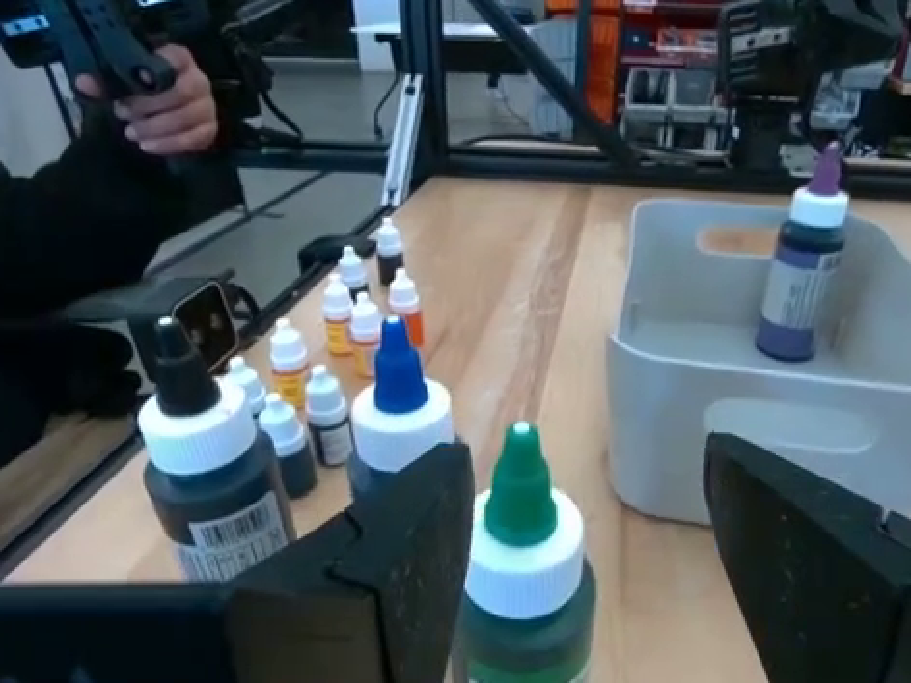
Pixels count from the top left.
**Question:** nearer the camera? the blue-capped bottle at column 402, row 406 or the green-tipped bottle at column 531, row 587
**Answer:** green-tipped bottle

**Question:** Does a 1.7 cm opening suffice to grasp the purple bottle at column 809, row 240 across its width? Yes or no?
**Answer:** No.

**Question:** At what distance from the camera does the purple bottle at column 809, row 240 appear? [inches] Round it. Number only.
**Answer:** 13

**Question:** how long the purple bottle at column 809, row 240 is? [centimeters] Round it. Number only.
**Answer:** 12

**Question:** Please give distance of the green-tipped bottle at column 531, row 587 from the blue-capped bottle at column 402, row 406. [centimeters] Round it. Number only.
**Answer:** 6

